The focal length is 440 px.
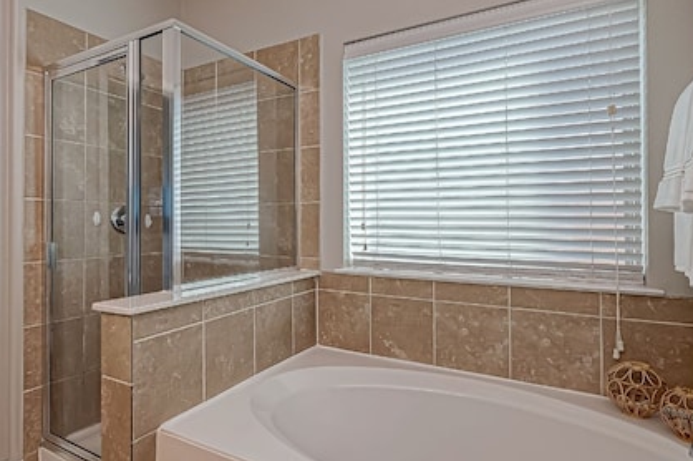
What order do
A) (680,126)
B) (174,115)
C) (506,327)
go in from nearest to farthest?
1. (680,126)
2. (174,115)
3. (506,327)

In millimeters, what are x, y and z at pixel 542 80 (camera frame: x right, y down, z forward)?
(721, -570, 1753)

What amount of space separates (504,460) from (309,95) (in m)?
1.70

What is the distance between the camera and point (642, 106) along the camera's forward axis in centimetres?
162

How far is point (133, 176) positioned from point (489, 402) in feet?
5.04

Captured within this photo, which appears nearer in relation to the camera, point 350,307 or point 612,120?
point 612,120

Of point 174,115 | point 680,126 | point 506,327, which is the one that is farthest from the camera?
point 506,327

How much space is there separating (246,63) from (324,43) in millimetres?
417

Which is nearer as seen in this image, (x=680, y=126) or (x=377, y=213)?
(x=680, y=126)

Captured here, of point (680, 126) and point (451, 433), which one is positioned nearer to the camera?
point (680, 126)

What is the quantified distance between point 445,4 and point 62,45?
177 cm

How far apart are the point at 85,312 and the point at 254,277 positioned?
86 centimetres

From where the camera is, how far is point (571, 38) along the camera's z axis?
1.71 meters

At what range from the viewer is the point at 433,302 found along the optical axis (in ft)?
6.36

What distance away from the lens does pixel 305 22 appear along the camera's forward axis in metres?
2.18

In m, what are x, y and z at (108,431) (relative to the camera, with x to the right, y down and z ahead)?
(-0.72, 0.61, 1.29)

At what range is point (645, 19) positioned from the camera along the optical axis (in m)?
1.60

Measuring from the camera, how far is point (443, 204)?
6.39 feet

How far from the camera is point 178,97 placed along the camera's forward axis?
154 centimetres

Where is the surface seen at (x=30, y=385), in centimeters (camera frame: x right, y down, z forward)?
(-142, 70, 185)

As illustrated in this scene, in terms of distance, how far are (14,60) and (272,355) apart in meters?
1.71

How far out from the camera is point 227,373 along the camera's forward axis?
1.59 metres

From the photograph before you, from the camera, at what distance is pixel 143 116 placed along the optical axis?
1.56 metres
